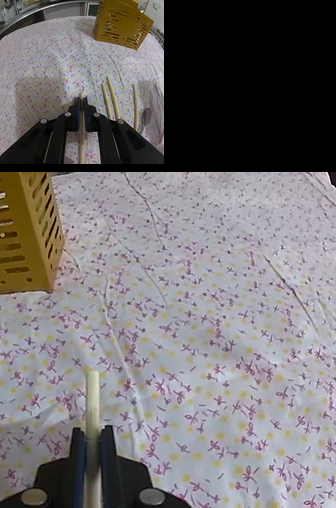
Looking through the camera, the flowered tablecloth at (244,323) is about 0.215 m away.
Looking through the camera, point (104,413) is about 0.170 m away.
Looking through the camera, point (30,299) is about 0.225 m away.
